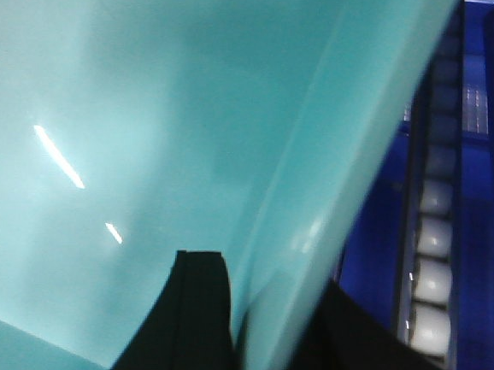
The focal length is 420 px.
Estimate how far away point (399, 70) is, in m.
0.113
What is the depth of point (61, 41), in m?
0.177
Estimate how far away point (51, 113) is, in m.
0.181
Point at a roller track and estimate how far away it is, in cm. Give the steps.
Pixel: (434, 249)
Endpoints: (405, 187), (460, 190)
Span in the image = √((460 - 405)² + (190 - 187)²) = 55 px
Real span ≈ 4.5 cm
Distance = focal length · real span / span in the image = 420 · 4.5 / 55 = 34.4 cm
